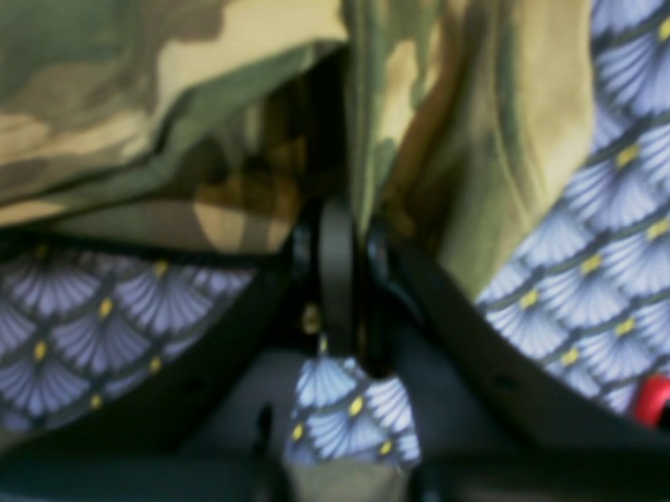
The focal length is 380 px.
Can you tell how far the surface at (204, 357) is from the camera? A rough figure will do. Tell me briefly.
Answer: About 0.06 metres.
Please report the distance between the lens and the surface at (122, 358). A rough figure will do. Answer in a sentence.
Answer: It's about 0.14 metres away.
Depth-wise, the surface at (70, 61) or the surface at (313, 443): which comes first? Tell me briefly.
Answer: The surface at (70, 61).
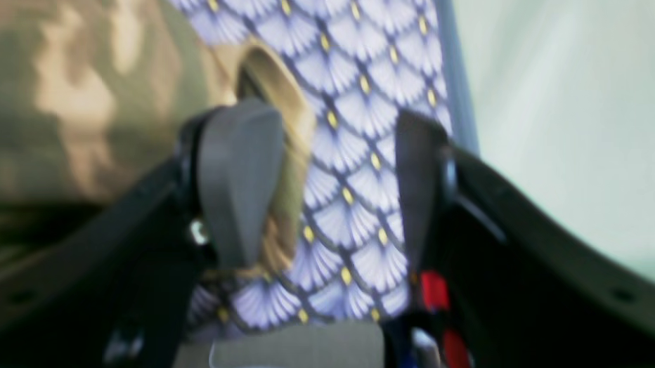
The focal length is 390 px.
Can you tell how far the surface at (72, 258) is from the camera? A rough figure will do. Tell me briefly.
Answer: About 0.06 metres.
Please report the distance between the lens and the surface at (398, 276). A rough figure will do. Answer in a sentence.
Answer: It's about 0.20 metres away.
Depth-wise, the surface at (547, 187) or the surface at (500, 192): which comes first? Tell me briefly.
Answer: The surface at (500, 192).
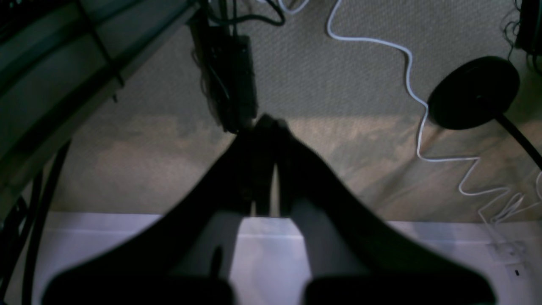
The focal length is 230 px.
Can you tell how far the surface at (372, 15) is from the camera? A rough figure will do. Tell me briefly.
Answer: About 0.39 metres.
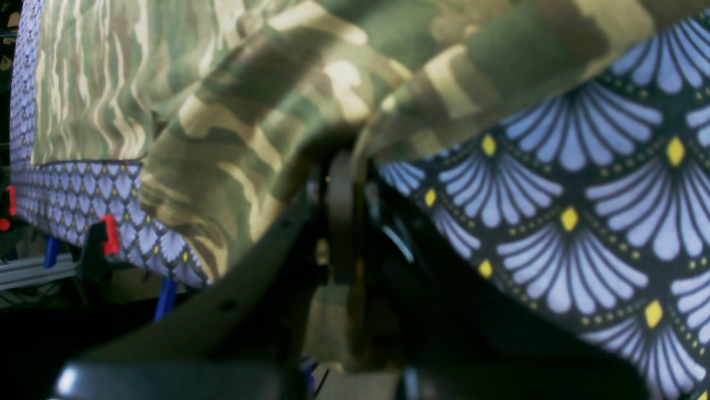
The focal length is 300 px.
Can you tell how far the surface at (480, 318) is from the camera? A rough figure will do. Tell me briefly.
Answer: About 0.05 metres.
